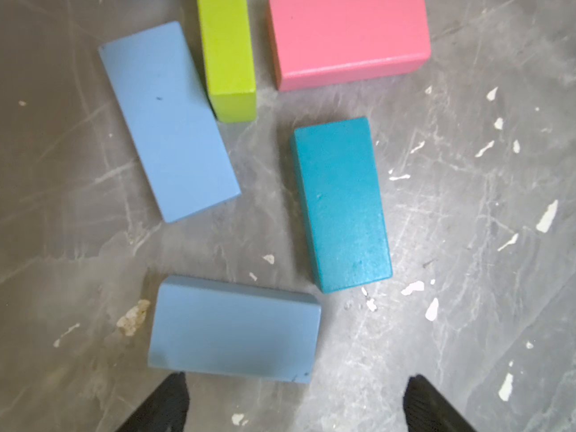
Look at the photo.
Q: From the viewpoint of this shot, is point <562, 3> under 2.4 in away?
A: No.
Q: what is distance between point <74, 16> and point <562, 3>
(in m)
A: About 0.206 m apart.
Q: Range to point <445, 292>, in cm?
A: The camera is 13.2 cm from point <445, 292>.
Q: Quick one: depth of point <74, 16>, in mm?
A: The depth is 111 mm.
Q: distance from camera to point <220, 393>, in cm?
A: Looks like 12.1 cm.
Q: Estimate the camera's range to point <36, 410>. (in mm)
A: The camera is 113 mm from point <36, 410>.
